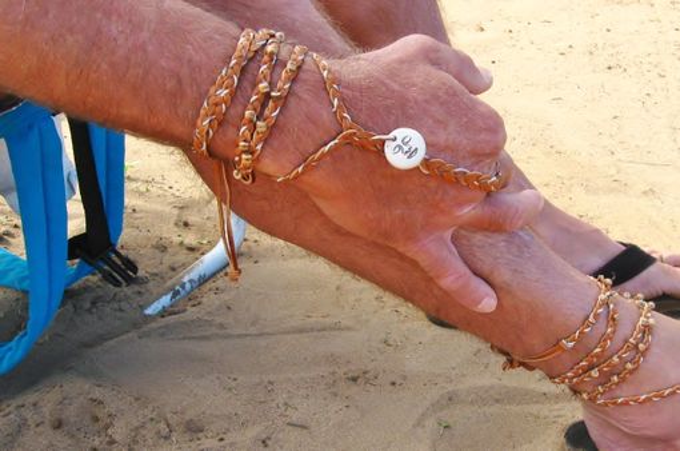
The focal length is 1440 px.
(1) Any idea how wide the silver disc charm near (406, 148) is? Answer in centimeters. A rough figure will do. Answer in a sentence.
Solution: The real-world width of the silver disc charm near (406, 148) is close to 2 centimeters.
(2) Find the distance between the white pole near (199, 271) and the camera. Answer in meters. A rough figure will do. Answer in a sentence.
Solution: The white pole near (199, 271) appears at a camera distance of 1.08 meters.
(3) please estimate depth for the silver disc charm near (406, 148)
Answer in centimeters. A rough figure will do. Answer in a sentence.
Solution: Along the camera's viewing axis, the silver disc charm near (406, 148) is 73 centimeters out.
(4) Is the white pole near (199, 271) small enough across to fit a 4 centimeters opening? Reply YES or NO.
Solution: YES
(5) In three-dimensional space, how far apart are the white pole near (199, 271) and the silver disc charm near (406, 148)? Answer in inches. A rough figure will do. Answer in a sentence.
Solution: Taking depth into account, the white pole near (199, 271) and the silver disc charm near (406, 148) are 15 inches apart.
